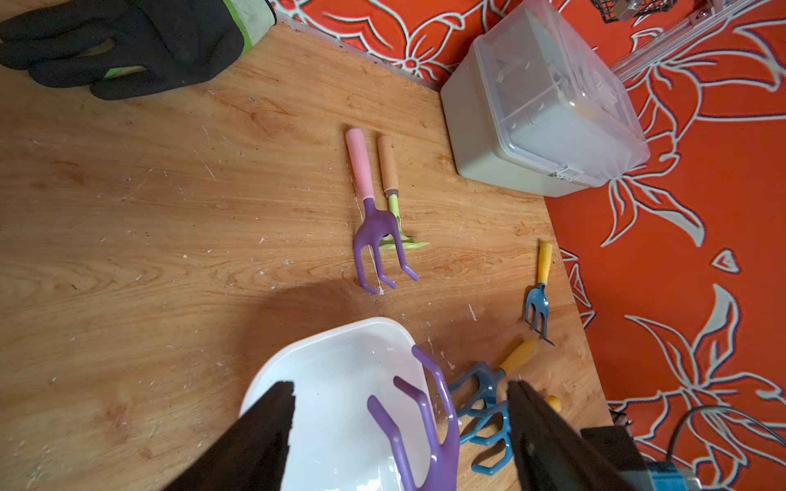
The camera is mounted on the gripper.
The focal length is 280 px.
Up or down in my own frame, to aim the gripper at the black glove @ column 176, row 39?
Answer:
Up.
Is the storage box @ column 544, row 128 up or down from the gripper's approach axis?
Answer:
Up.
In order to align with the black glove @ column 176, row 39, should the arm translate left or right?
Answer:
Left.
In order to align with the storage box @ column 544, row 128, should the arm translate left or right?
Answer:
Right.
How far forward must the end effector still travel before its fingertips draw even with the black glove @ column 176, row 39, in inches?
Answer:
10.3 inches.
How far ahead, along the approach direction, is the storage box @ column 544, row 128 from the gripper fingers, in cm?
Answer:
37.8 centimeters.
